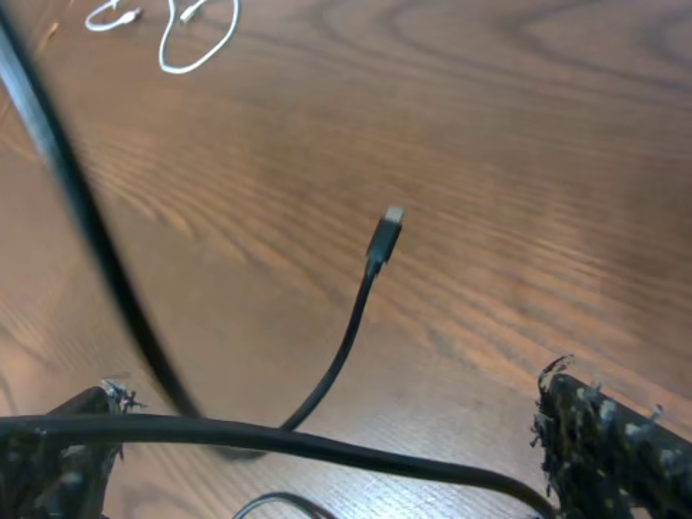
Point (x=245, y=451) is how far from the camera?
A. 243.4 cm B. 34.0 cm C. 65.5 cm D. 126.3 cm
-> B
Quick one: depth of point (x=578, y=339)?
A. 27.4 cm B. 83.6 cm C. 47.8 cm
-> A
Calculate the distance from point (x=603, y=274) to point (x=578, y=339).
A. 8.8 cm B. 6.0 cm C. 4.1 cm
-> C
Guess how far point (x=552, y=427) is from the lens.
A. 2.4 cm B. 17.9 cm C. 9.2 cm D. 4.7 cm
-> C
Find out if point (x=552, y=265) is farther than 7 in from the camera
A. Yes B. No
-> A
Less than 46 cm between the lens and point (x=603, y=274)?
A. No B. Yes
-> B
